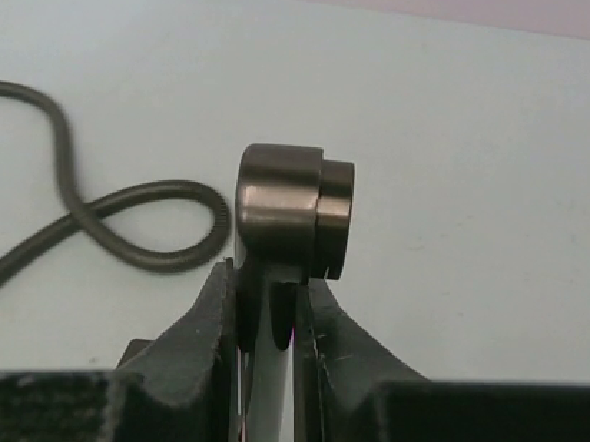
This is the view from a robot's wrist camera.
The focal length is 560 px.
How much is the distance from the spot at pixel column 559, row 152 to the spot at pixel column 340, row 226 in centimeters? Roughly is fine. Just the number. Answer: 39
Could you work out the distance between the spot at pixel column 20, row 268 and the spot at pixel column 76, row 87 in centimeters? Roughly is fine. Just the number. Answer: 23
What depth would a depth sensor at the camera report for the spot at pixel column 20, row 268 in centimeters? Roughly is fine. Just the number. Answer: 37
